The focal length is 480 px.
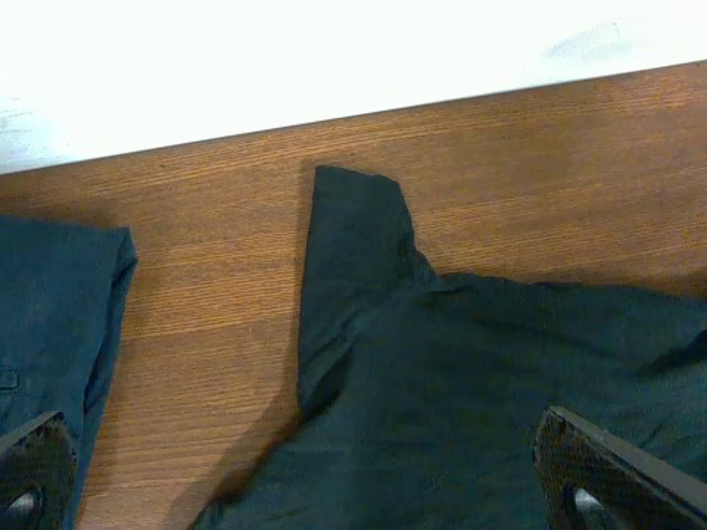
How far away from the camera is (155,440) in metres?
0.322

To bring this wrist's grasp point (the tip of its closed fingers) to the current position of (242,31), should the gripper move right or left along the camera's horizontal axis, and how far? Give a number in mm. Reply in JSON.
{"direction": "left", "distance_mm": 52}

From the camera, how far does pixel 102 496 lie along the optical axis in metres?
0.313

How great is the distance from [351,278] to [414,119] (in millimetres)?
138

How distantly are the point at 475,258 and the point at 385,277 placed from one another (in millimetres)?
68

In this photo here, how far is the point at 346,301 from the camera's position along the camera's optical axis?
1.134 feet

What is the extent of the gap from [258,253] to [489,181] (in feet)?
0.604

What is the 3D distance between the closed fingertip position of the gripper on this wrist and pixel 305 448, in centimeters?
23.1

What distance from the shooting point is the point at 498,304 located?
1.166 feet

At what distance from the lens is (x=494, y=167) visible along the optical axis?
14.90 inches

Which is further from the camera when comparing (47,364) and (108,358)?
(108,358)

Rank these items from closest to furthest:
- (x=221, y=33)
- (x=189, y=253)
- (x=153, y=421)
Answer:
1. (x=221, y=33)
2. (x=153, y=421)
3. (x=189, y=253)

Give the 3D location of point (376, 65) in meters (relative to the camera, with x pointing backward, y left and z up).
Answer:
(-0.321, -0.015, 0.133)

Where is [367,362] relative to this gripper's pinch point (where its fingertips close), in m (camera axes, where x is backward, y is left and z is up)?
(-0.242, -0.019, -0.035)

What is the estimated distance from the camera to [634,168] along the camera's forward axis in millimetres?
384

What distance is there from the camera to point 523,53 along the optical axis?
342 millimetres

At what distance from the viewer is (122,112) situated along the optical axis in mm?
310

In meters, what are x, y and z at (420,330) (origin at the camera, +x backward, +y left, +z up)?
(-0.348, -0.047, -0.047)

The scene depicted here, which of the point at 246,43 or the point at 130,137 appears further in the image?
the point at 130,137

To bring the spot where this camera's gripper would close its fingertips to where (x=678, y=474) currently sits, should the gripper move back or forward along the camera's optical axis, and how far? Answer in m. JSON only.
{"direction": "back", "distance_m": 0.024}

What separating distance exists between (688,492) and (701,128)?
0.419 metres

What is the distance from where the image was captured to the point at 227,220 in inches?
14.10

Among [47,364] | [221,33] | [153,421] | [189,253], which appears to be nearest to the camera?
[221,33]

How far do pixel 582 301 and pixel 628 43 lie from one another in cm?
18.7

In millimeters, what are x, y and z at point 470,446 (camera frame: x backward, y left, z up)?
(-334, -79, -124)

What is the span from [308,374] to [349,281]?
0.072 m
